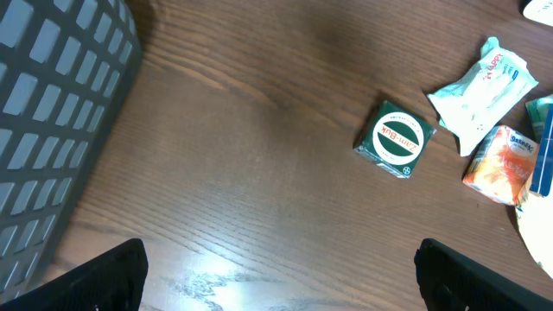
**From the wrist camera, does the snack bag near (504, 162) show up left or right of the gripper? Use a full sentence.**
Horizontally, the snack bag near (504, 162) is offset from the gripper to the right.

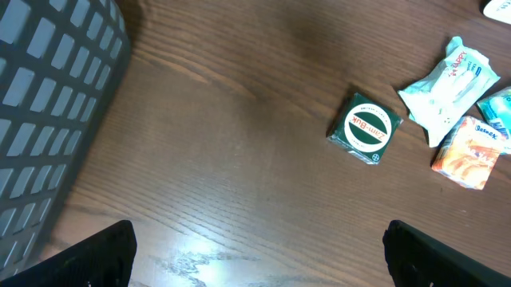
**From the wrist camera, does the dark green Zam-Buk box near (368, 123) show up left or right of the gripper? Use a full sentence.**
Horizontally, the dark green Zam-Buk box near (368, 123) is offset from the gripper to the right.

